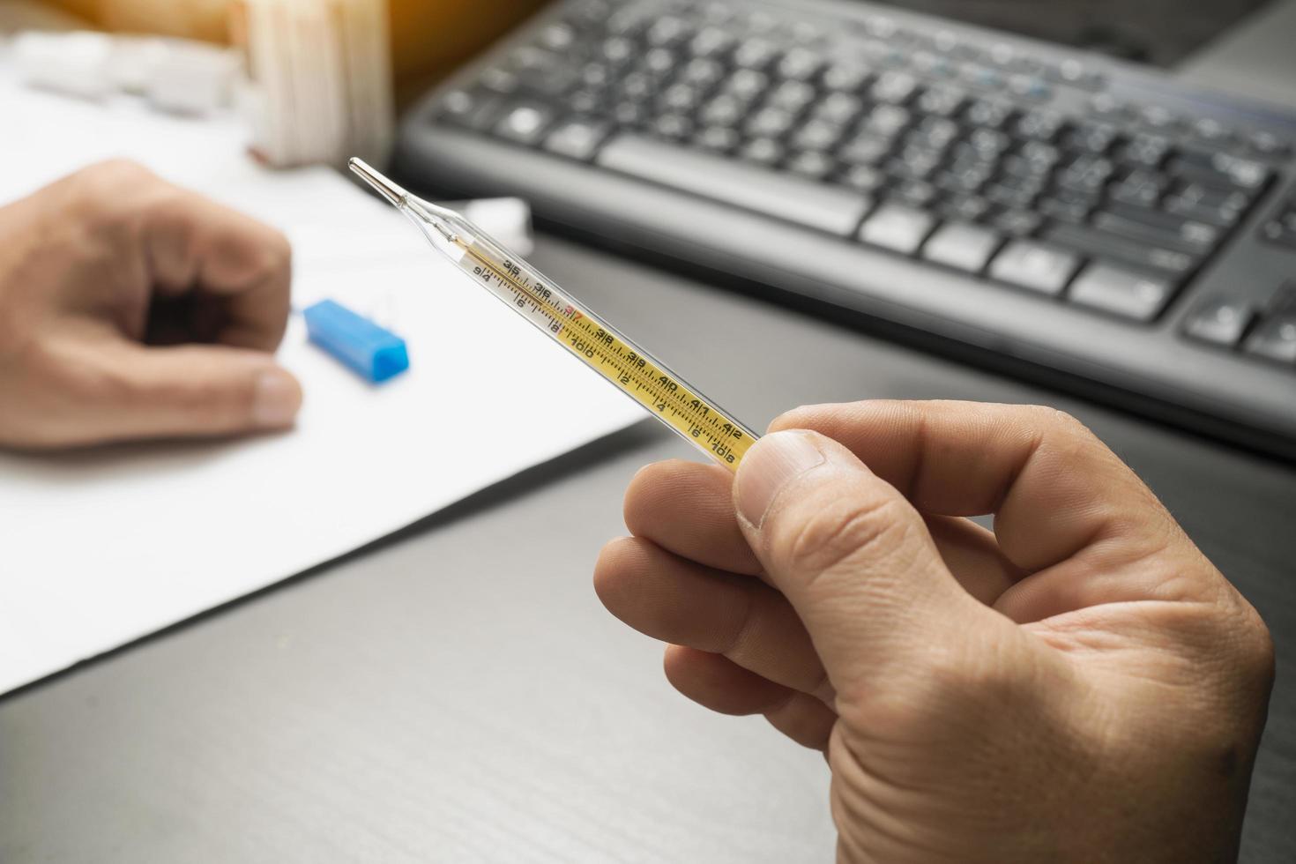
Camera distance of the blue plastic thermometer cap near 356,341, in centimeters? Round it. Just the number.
50
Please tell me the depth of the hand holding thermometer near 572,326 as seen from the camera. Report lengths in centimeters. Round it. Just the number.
41
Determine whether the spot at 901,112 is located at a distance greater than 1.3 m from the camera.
No
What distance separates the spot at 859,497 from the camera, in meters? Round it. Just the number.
0.35
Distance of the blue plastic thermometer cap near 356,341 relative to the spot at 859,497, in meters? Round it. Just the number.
0.20
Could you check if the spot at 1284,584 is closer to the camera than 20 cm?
No
